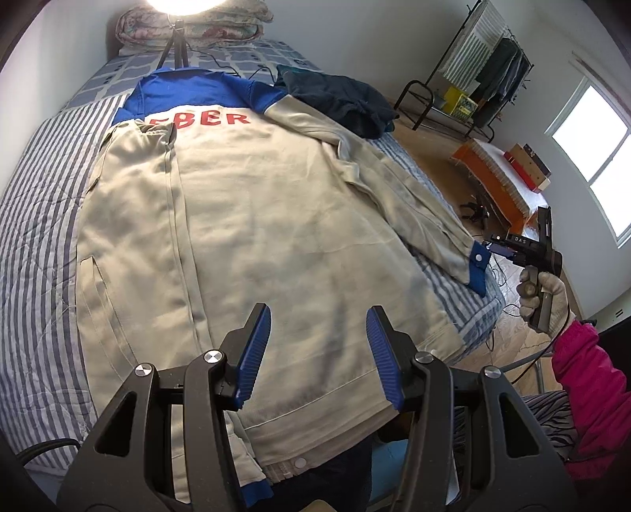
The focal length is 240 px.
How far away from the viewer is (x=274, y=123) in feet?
1.384

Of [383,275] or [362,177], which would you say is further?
[362,177]

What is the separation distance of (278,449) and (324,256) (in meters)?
0.225

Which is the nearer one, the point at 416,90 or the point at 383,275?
the point at 383,275

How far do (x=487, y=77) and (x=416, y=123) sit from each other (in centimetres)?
97.8

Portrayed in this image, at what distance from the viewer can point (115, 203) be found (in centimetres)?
21.5

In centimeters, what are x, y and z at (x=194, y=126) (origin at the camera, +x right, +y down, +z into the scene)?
(-21.5, -22.9, 34.7)

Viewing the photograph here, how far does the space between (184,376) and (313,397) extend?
0.175m

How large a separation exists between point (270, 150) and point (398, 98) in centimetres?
195.3

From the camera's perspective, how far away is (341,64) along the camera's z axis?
1418 millimetres

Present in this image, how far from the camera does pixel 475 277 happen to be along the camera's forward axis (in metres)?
0.387

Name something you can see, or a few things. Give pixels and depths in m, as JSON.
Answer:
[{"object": "jacket", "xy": [245, 220], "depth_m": 0.286}]

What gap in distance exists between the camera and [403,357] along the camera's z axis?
8.3 cm

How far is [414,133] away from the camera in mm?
1621

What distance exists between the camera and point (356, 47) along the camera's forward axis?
51.14 inches

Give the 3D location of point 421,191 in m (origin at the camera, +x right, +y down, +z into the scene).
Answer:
(0.217, -0.131, 0.452)

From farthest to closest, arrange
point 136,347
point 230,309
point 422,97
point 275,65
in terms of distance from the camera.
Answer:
point 422,97 > point 275,65 > point 230,309 > point 136,347

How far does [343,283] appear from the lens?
283 millimetres
